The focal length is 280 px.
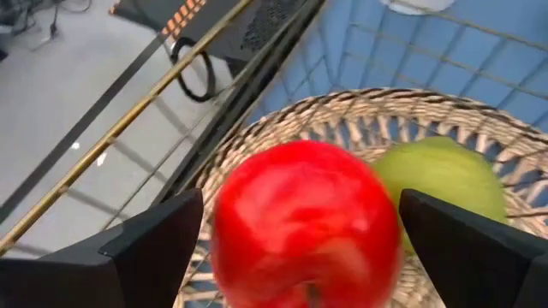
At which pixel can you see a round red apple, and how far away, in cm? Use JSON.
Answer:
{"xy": [306, 224], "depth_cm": 8.7}

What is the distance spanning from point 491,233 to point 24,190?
1.69 m

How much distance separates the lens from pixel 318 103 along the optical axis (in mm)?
272

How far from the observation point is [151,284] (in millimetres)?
73

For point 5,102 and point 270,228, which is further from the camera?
point 5,102

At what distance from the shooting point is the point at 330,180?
0.310ft

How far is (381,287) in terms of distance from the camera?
9.4cm

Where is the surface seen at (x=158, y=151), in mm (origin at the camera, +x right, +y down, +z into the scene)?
(-529, -27, 1246)

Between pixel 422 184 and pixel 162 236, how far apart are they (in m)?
0.15

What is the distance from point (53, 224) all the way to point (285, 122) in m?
1.35

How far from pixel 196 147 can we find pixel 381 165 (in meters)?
0.16

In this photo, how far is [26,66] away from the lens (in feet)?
5.17

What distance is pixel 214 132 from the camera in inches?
10.41

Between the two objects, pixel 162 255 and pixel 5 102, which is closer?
pixel 162 255

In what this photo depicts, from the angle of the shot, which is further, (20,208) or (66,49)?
(66,49)

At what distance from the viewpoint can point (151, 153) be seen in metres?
1.25

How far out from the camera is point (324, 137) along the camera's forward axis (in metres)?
0.26

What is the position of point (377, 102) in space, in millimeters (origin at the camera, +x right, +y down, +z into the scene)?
(97, -53, 265)
